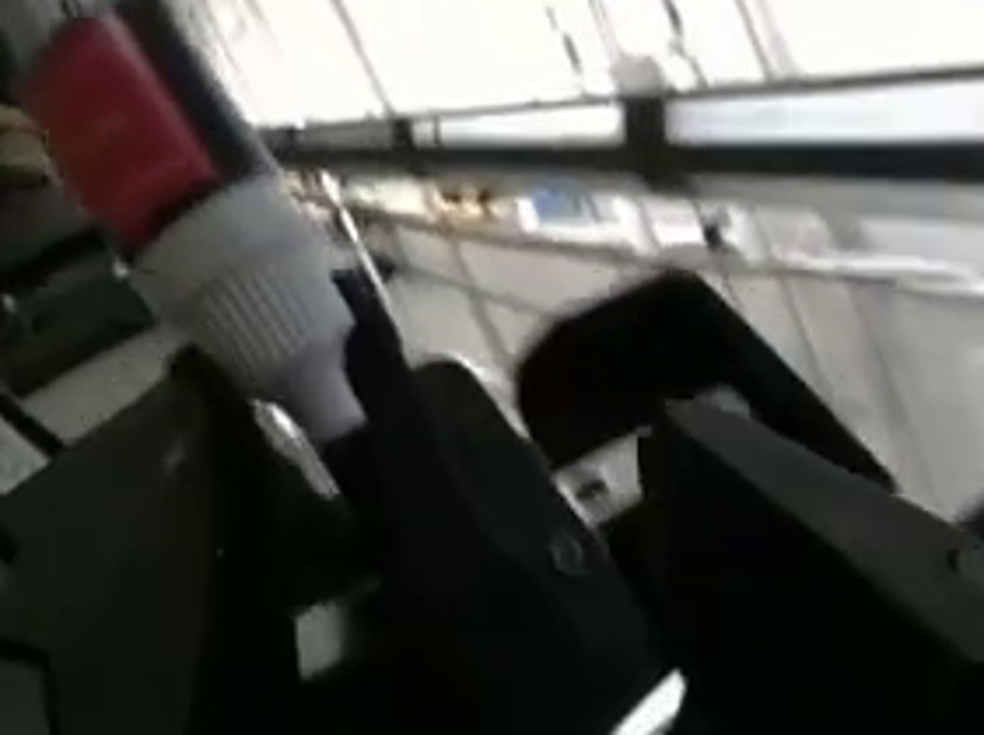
Q: Is the red cap @ (127, 124) small enough across to fit a 0.024 m opening? Format: JSON
A: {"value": true}
Q: Where along the depth axis is the whitish food coloring bottle @ (253, 313), counting from the camera in m? Format: JSON
A: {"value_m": 0.11}
Q: I'd like the distance from the camera to the red cap @ (127, 124). Use m. Format: JSON
A: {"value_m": 0.11}
Q: The red cap @ (127, 124) to the whitish food coloring bottle @ (253, 313), how far in m? Format: JSON
A: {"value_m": 0.02}
